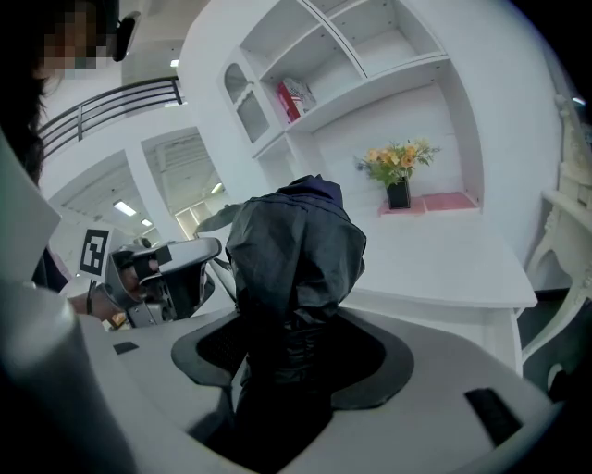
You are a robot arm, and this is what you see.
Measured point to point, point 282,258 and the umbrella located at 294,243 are 1.2 cm apart.
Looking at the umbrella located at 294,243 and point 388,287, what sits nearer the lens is the umbrella located at 294,243.
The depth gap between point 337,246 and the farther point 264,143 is 56.6 cm.
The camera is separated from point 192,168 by 270.7 cm.
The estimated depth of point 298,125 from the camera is 54.3 cm.
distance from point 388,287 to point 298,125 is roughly 70.8 cm
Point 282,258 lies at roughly 8.6 cm from the camera.
